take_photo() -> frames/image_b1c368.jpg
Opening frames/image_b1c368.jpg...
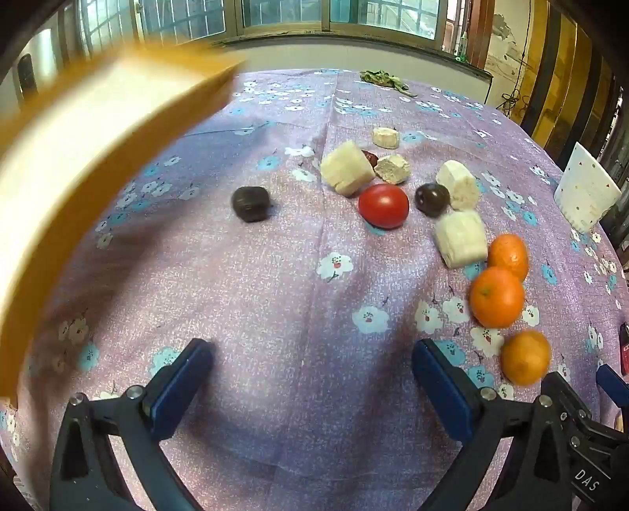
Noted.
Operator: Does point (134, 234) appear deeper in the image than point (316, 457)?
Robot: yes
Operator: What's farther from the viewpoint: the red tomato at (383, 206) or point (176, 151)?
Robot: point (176, 151)
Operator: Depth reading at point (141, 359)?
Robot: approximately 104 mm
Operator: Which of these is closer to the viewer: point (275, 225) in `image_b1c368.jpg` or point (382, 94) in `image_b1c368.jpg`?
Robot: point (275, 225) in `image_b1c368.jpg`
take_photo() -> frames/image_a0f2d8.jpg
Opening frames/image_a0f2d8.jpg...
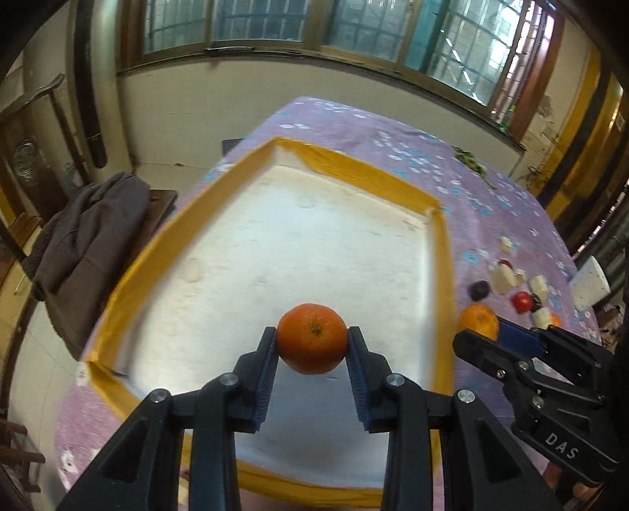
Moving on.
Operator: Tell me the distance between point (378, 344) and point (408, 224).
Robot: approximately 168 mm
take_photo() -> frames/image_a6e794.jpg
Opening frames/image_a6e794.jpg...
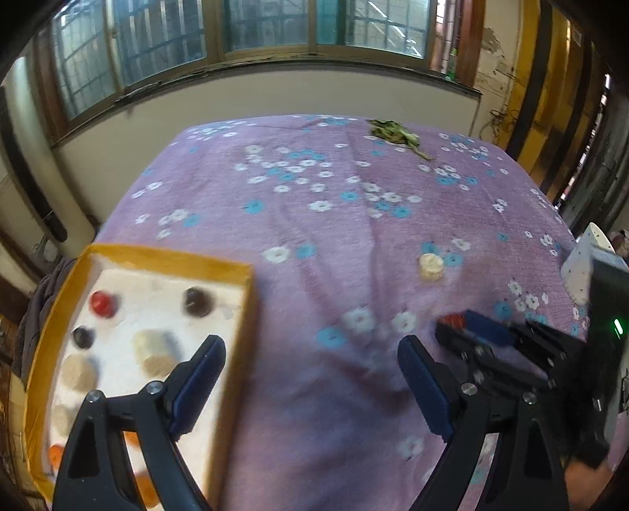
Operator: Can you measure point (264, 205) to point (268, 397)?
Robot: approximately 222 mm
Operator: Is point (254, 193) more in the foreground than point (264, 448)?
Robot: no
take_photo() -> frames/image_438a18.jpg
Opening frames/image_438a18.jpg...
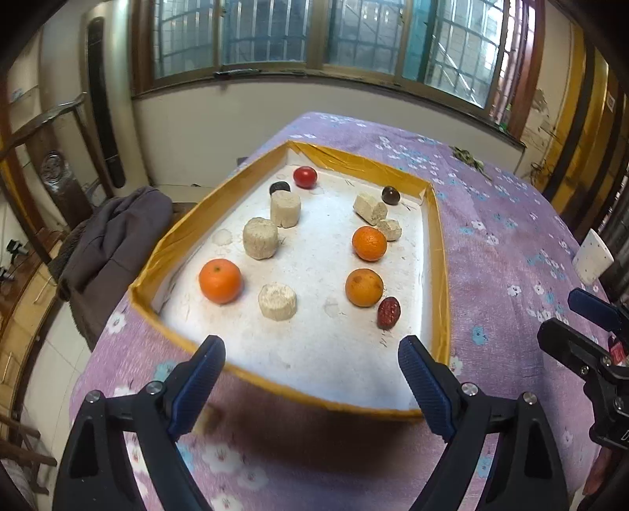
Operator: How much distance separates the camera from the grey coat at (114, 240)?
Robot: approximately 485 mm
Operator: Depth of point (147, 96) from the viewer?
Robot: approximately 1077 mm
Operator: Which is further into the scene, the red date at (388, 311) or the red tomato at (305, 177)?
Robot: the red tomato
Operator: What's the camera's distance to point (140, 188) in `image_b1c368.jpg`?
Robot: approximately 187 mm
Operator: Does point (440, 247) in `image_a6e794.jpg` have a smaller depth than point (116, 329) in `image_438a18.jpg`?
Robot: no
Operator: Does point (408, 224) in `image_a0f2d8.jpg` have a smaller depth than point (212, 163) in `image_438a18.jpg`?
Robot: yes
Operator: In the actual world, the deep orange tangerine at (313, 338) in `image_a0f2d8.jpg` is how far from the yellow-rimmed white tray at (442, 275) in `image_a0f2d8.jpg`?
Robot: approximately 166 mm
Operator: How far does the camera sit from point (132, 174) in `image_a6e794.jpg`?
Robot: approximately 1144 mm
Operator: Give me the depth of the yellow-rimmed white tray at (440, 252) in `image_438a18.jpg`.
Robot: approximately 210 mm
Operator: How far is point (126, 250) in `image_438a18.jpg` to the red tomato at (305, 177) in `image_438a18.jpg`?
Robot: approximately 502 mm
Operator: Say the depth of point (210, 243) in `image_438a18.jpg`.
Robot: approximately 225 mm
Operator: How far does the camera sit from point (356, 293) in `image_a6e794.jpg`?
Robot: approximately 212 mm
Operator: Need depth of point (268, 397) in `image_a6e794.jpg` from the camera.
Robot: approximately 166 mm
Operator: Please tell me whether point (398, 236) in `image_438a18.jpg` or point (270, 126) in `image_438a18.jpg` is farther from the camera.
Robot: point (270, 126) in `image_438a18.jpg`
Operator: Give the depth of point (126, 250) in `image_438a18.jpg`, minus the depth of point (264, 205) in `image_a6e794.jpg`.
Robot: 189 mm
